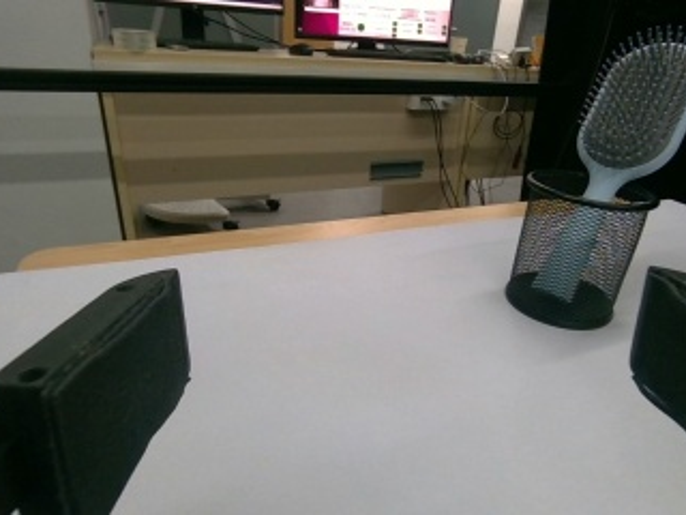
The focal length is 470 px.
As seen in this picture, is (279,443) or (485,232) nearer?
(279,443)

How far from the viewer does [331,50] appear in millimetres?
1682

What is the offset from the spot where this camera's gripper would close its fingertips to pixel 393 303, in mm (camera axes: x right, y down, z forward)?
(26, 28, 247)

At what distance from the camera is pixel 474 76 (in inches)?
60.49

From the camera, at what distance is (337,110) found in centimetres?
147.8

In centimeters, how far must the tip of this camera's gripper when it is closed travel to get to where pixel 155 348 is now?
5.7

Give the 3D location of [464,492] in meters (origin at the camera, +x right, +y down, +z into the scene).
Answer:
(0.055, 0.107, 0.208)

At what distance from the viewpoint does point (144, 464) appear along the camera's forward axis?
21.7 cm

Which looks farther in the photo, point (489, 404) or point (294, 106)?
point (294, 106)

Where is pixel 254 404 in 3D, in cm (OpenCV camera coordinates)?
(-4.8, 8.0, 25.5)

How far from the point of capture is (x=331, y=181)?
1594 mm

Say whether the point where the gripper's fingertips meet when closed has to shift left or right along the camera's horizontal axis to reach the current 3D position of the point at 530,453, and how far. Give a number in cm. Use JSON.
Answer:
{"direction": "right", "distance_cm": 8.1}

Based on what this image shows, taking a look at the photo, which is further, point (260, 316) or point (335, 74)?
point (335, 74)

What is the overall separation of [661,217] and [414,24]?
1447mm

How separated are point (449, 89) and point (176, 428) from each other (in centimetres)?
120.9

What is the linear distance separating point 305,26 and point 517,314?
5.185 ft

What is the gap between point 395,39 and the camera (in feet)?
5.77

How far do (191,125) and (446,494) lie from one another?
1.32 m

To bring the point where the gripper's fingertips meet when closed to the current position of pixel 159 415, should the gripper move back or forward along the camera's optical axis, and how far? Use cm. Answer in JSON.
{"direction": "back", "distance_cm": 3.3}

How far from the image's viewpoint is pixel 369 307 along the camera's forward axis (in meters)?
0.35

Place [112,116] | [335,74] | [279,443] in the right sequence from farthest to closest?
1. [335,74]
2. [112,116]
3. [279,443]

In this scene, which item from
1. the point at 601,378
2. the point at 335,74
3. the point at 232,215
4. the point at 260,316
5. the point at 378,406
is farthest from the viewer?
the point at 232,215

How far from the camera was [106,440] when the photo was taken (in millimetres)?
65

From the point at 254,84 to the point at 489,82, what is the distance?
2.181 ft

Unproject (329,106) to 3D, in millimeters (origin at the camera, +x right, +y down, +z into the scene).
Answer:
(-43, -474, 1462)

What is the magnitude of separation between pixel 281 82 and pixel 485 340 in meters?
0.92

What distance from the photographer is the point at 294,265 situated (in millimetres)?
412
